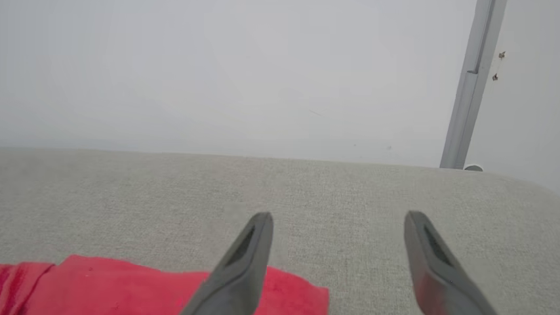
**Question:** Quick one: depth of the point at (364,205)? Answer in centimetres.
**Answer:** 33.4

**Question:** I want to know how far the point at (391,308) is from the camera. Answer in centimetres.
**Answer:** 22.6

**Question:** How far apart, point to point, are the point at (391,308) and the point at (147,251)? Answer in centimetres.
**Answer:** 20.5

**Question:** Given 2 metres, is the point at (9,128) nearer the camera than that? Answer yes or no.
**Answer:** Yes

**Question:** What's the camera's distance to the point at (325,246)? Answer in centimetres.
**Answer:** 28.2

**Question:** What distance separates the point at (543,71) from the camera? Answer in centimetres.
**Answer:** 51.2

